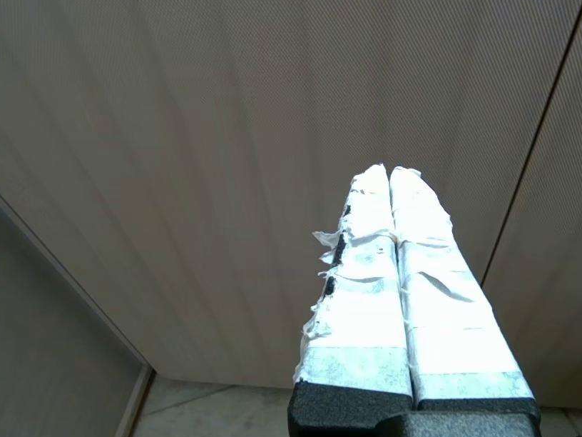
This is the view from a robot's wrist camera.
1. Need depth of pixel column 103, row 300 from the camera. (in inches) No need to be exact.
22 inches
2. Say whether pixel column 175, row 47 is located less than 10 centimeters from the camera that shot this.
no
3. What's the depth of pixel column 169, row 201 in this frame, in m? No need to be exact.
0.40 meters
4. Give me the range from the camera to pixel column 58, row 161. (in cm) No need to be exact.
38 centimeters
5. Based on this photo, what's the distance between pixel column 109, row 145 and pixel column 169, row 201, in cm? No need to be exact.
7 centimeters
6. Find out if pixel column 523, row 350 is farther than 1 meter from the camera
no
